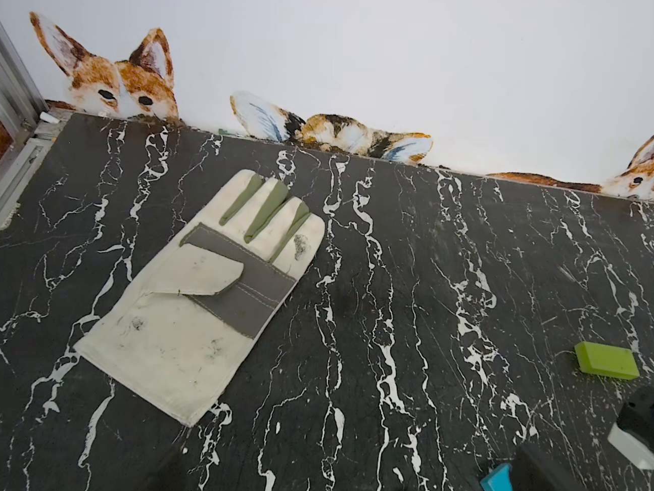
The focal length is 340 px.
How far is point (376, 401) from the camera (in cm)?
31.7
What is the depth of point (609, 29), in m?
0.393
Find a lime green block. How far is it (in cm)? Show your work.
Position in the image: (610, 361)
Opposite edges: (576, 355), (636, 366)
Size in the image = sqrt((636 - 576)^2 + (366 - 355)^2) = 61 px
True size ≈ 6.8 cm
Depth = focal length * true size / size in the image = 340 * 6.8 / 61 = 37.9 cm
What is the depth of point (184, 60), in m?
0.413
